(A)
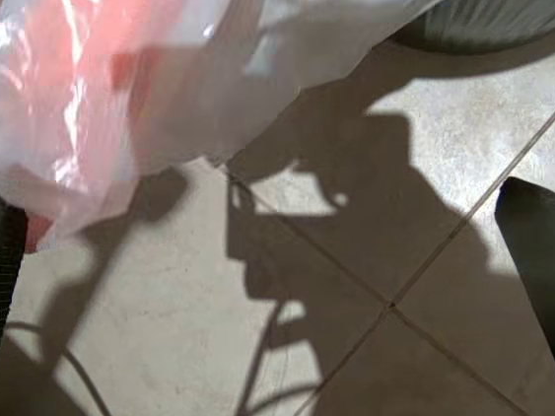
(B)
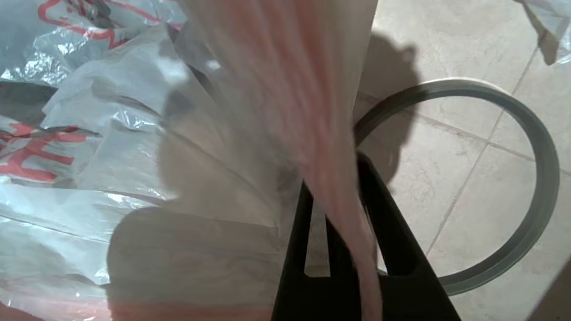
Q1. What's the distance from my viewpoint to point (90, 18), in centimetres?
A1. 30.5cm

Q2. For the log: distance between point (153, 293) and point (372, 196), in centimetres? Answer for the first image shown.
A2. 15.7cm

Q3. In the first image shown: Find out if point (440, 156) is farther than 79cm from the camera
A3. nope

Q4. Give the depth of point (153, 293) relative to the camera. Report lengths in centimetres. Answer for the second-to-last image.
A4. 42.6cm

